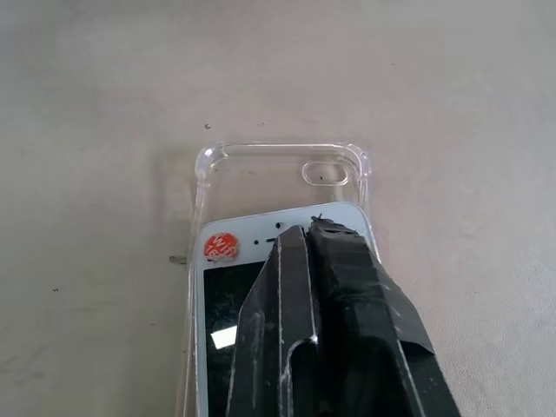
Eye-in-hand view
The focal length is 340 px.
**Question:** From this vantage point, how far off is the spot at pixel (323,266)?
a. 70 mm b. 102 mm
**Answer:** a

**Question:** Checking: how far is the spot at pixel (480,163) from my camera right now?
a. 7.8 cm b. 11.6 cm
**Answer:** b

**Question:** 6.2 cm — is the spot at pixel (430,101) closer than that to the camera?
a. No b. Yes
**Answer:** a

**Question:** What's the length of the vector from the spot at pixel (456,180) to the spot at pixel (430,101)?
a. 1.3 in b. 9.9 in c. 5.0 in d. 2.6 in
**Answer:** a

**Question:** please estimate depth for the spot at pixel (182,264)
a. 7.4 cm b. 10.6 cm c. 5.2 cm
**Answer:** b

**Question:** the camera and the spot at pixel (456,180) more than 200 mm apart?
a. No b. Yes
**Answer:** a

